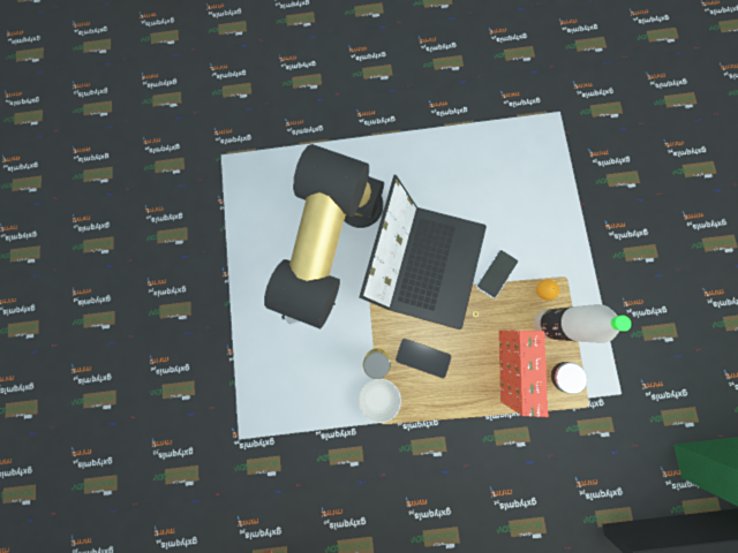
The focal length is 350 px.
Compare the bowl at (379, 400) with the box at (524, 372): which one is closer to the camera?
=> The box.
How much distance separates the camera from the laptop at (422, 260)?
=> Around 103.9 cm.
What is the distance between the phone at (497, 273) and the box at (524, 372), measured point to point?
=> Around 30.4 cm.
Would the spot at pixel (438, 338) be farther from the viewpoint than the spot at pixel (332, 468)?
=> No.
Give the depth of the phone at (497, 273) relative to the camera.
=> Around 103.1 cm.
